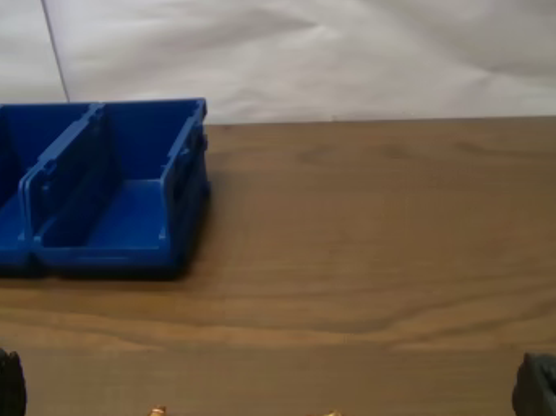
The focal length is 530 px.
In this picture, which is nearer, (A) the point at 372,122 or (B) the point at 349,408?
(B) the point at 349,408

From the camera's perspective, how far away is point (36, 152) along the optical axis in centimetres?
49.3

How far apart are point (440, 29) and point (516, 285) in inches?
11.46

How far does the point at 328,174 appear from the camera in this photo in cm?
50.8

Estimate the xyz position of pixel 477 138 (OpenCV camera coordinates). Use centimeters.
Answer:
(21.0, -7.4, 55.7)

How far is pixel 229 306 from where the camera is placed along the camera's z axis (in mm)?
359

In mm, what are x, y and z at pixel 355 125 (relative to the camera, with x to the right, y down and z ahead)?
(88, -94, 601)

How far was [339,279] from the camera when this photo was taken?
37.6 cm

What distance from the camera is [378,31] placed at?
0.538m

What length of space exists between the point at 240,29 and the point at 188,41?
0.186ft

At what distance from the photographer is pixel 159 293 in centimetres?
37.3

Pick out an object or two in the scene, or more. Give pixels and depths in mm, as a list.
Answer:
- tray [122, 220]: 449 mm

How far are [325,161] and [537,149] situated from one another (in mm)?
213

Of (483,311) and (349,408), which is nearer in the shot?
(349,408)

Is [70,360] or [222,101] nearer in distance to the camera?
[70,360]

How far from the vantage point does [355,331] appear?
0.335 meters

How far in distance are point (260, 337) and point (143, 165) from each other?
23.1cm

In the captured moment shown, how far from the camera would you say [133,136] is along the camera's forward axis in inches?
18.81
